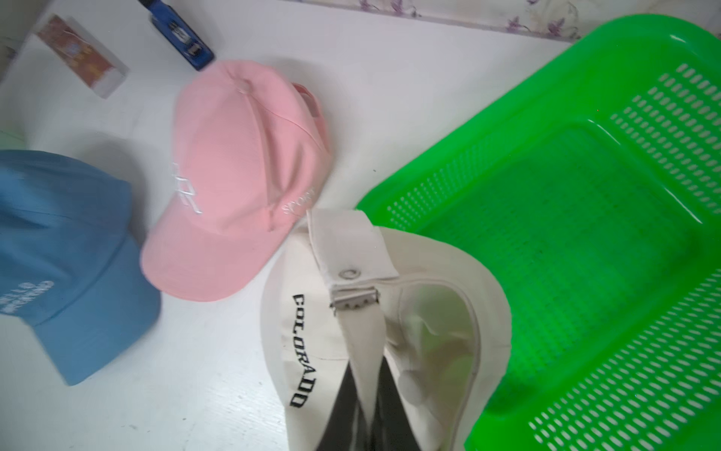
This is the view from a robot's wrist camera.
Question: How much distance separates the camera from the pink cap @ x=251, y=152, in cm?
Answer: 24.6

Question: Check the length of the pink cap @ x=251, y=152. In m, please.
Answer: 0.251

